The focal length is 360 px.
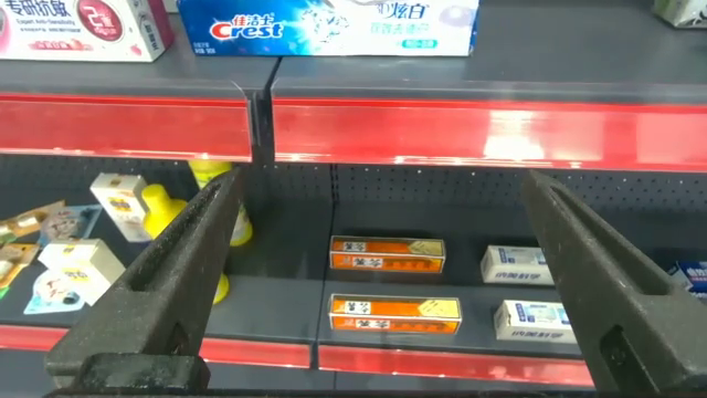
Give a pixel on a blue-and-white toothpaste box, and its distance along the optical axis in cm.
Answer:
[329, 25], 24.7 cm

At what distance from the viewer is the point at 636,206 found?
69.6 centimetres

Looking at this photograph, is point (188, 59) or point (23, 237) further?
point (23, 237)

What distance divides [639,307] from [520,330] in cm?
49.3

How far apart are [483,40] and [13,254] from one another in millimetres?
809

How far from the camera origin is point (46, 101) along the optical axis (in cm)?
23.3

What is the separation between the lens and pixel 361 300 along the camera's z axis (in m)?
0.527

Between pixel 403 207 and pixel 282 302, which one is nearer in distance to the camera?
pixel 282 302

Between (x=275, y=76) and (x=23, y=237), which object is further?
(x=23, y=237)

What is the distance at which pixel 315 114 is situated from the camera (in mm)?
227

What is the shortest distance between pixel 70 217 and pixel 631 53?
86.9 cm

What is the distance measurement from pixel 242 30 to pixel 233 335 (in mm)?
438

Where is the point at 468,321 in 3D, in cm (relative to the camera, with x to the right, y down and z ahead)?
(17.7, 18.1, 54.9)

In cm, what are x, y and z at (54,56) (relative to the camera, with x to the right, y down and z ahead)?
(-21.5, -10.5, 25.6)

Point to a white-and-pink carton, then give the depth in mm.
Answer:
(82,27), 241 mm

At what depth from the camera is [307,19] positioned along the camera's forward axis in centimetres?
24.5

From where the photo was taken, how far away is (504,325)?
511 mm

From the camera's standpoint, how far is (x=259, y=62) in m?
0.256

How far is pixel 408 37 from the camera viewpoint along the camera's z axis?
25.0 centimetres
